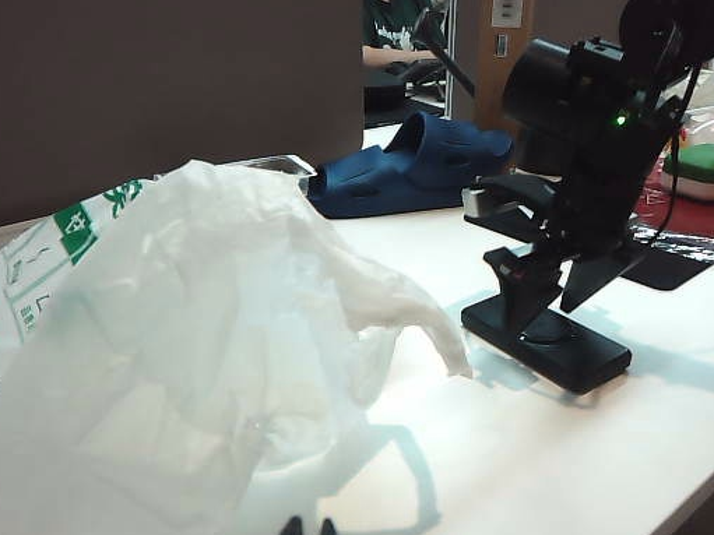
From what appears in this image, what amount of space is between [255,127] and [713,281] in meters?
0.603

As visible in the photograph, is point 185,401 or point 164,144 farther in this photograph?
point 164,144

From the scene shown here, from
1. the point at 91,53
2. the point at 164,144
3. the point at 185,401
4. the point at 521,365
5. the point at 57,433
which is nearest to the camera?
the point at 57,433

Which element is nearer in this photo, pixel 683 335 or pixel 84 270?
pixel 84 270

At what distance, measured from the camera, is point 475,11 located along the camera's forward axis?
1.035 m

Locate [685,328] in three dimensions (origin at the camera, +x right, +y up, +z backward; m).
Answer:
(0.303, -0.057, -0.581)

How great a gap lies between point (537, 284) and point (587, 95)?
0.139 m

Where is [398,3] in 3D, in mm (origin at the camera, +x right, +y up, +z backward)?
(139, 870, -2127)

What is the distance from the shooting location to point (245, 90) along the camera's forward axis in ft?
2.842

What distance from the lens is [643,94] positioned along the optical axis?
418 mm

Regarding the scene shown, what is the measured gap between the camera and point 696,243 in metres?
0.744

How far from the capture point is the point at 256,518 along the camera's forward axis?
1.292 ft

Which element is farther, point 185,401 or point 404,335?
point 404,335

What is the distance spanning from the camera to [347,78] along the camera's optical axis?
37.81 inches

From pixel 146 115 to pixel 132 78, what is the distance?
1.77 inches

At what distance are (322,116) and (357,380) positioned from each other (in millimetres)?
640

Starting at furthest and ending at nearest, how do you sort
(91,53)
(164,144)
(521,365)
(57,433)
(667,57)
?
(164,144)
(91,53)
(521,365)
(667,57)
(57,433)

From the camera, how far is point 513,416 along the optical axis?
475 millimetres

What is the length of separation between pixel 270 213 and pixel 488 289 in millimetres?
426

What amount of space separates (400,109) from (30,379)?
1204 mm

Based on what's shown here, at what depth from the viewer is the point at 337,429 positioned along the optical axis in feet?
1.438

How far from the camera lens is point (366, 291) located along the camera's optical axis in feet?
0.878

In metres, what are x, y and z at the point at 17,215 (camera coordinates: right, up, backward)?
(-0.390, 0.059, -0.745)
